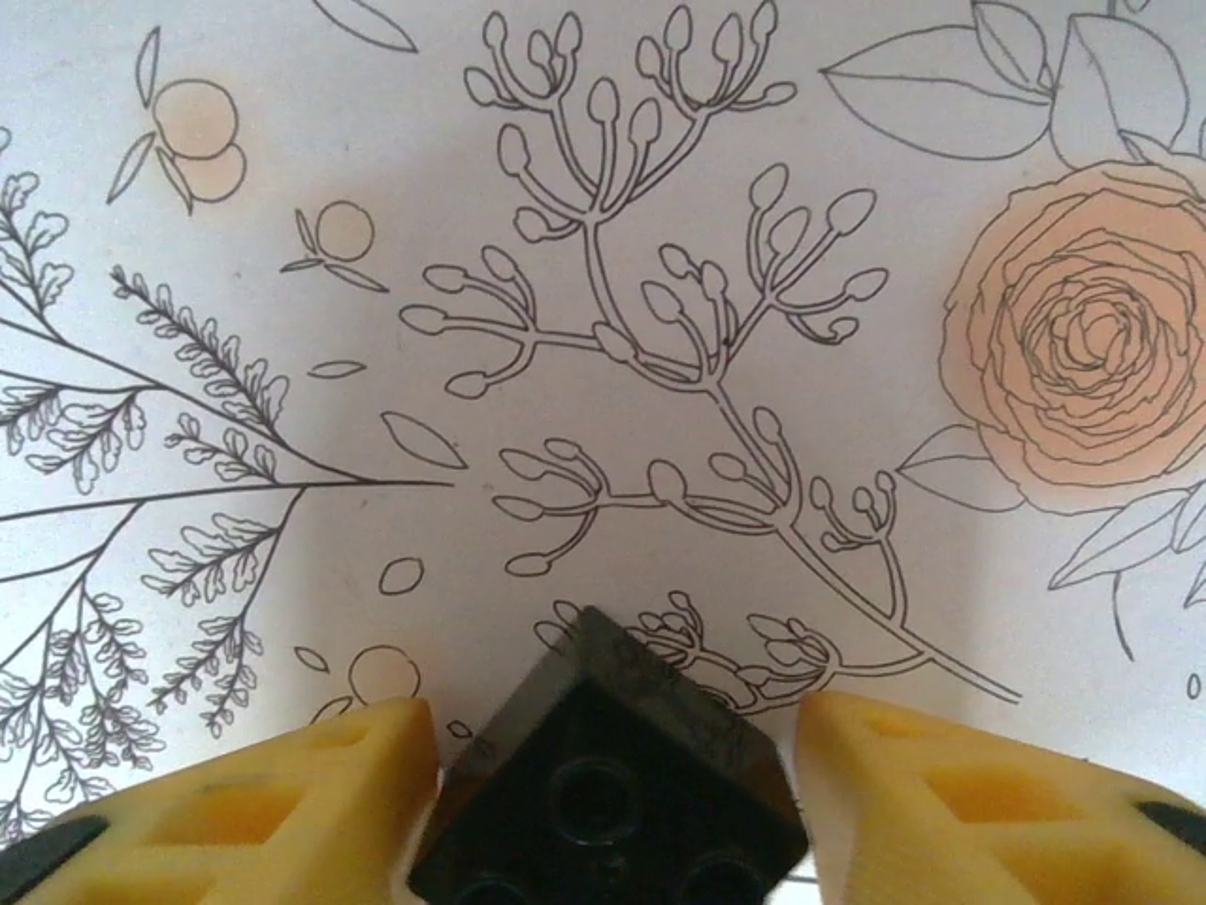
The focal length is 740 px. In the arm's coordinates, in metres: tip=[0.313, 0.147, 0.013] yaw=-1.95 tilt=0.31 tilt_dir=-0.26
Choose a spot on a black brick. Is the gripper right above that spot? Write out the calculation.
Black brick: pixel (603, 813)
Going straight down, the gripper lands at: (617, 732)
Offset right in the image ≈ -0.001 m
Offset up in the image ≈ 0.001 m
Image right, in the arm's axes = (cos(yaw), sin(yaw)) = (cos(-1.95), sin(-1.95)) = (-0.370, -0.929)
Image up, in the arm's axes = (-sin(yaw), cos(yaw)) = (0.929, -0.370)
Move = offset right × image right + offset up × image up = -0.001 × (-0.370, -0.929) + 0.001 × (0.929, -0.370) = (0.001, 0.001) m
Target = tip + move = (0.313, 0.147) + (0.001, 0.001) = (0.314, 0.148) m
Length of the move = √(0.001² + 0.001²) = 0.001 m
Lined up (within 0.02 m)? 0.001 < 0.02, so yes
